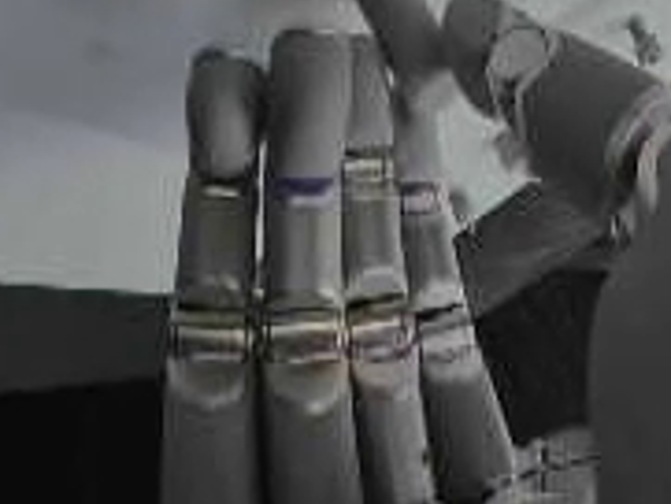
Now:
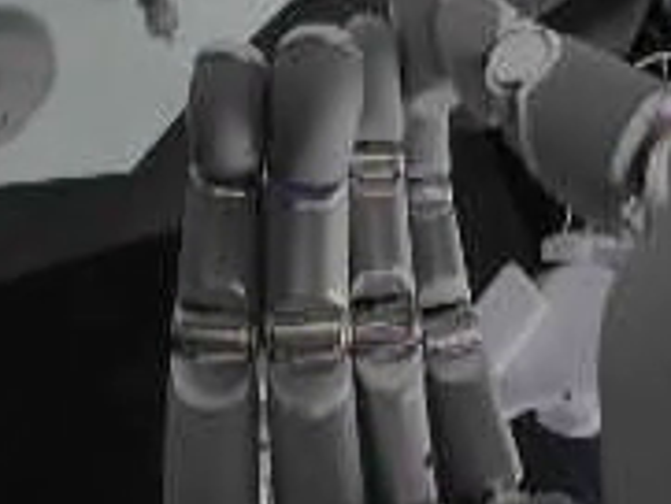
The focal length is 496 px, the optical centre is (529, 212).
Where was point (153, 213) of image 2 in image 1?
hidden
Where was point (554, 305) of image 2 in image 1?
out of view
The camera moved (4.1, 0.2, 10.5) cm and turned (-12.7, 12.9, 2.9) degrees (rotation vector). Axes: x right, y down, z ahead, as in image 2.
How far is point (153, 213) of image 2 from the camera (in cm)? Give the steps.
In image 1: hidden, so can't triangulate
Depth ≈ 36.6 cm
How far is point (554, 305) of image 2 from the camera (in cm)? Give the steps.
In image 1: out of view, so can't triangulate
Depth ≈ 28.1 cm
